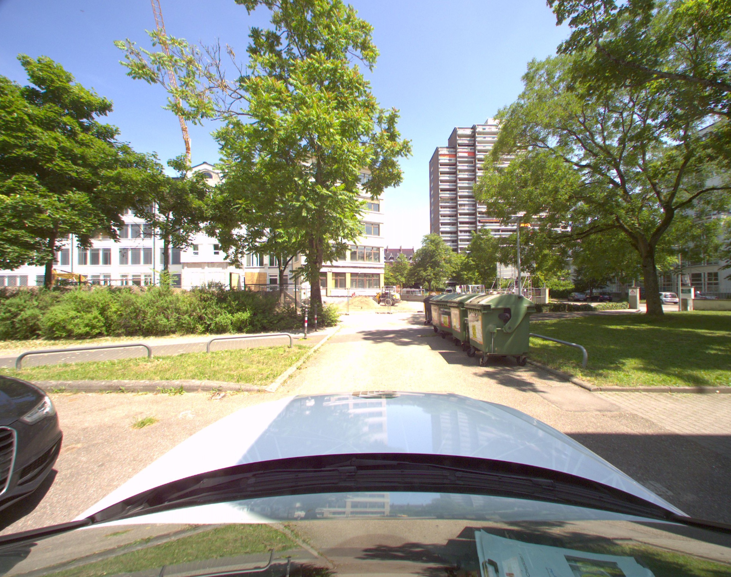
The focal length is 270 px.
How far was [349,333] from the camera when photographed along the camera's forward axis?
10.4 meters

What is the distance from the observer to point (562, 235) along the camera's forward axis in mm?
15638

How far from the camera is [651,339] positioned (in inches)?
286

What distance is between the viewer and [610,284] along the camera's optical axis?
46.8 m

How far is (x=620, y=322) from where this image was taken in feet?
38.6

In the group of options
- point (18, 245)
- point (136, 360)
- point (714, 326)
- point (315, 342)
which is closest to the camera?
point (136, 360)

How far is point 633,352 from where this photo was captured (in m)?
5.90

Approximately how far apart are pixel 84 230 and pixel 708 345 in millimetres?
18327

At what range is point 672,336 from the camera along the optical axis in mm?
7798

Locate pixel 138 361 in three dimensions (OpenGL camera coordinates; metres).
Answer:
(-4.85, -1.54, -5.72)

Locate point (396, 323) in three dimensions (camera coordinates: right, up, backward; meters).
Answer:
(1.38, -1.89, -14.38)

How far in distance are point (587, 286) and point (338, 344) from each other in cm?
5547

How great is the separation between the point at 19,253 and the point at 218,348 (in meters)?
7.43

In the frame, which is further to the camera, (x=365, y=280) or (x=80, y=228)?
(x=365, y=280)

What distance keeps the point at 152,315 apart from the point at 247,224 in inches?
180

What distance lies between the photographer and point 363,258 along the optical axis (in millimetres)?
49213

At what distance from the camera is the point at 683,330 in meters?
9.03

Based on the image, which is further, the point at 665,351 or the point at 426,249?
the point at 426,249

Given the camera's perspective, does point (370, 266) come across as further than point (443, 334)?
Yes

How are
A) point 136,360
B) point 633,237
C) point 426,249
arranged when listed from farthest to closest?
point 426,249
point 633,237
point 136,360

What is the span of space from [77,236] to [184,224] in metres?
4.22

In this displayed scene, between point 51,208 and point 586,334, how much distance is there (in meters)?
17.9

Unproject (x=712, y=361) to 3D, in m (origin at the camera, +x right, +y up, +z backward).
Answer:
(6.39, -1.37, -5.11)
